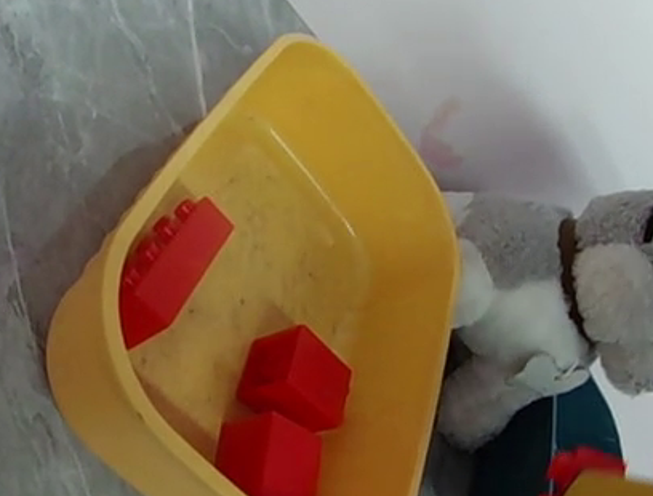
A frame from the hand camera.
Along the camera's viewing axis, pixel [610, 50] is 0.44 m out.
From the camera's viewpoint, the closer of the yellow tray located at [373, 160] and pixel [639, 344] is pixel [639, 344].
From where the picture was taken, the plush dog located at [581, 296] is about 0.35 m away.
